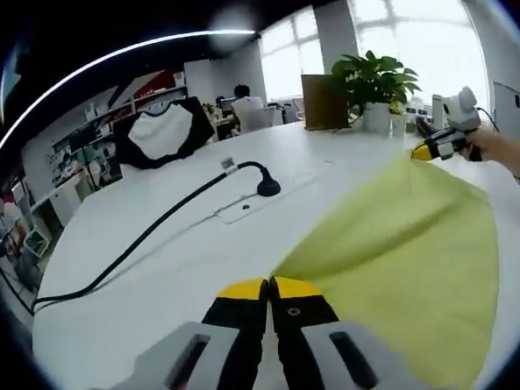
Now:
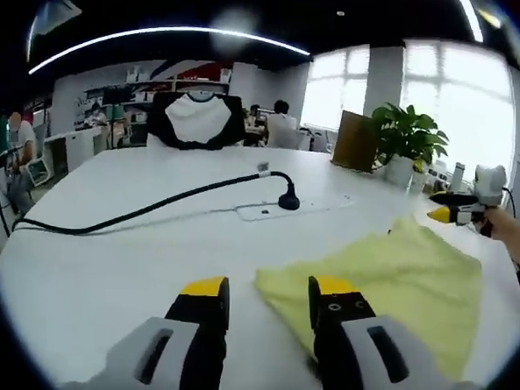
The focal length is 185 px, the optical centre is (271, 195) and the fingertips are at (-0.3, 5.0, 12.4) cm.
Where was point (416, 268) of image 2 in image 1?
[414, 218]
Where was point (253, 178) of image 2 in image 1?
[222, 178]
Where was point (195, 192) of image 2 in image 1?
[172, 211]
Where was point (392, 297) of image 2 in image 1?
[394, 261]
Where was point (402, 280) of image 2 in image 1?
[402, 236]
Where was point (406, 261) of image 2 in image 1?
[403, 214]
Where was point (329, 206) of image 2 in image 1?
[311, 177]
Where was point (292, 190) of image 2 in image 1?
[267, 175]
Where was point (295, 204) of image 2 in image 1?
[275, 188]
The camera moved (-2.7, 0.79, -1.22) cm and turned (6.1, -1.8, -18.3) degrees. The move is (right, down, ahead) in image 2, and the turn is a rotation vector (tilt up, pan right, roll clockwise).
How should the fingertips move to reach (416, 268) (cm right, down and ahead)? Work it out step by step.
Same point in image 1: (414, 218)
Lens distortion: too large to triangulate
Depth ≈ 17.6 cm
Right of the camera ≈ 19.7 cm
Down from the camera ≈ 9.8 cm
Offset = (right, down, depth) - fingertips = (19.7, 9.8, 17.6) - (-0.3, 5.0, 12.4) = (20.0, 4.8, 5.2) cm
Between the fingers? no
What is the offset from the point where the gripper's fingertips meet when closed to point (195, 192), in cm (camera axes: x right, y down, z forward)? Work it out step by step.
Same point in image 1: (172, 211)
Lens distortion: too large to triangulate
Depth ≈ 22.7 cm
Right of the camera ≈ -9.9 cm
Down from the camera ≈ -0.5 cm
Offset = (right, down, depth) - fingertips = (-9.9, -0.5, 22.7) - (-0.3, 5.0, 12.4) = (-9.6, -5.5, 10.3) cm
Between the fingers? no
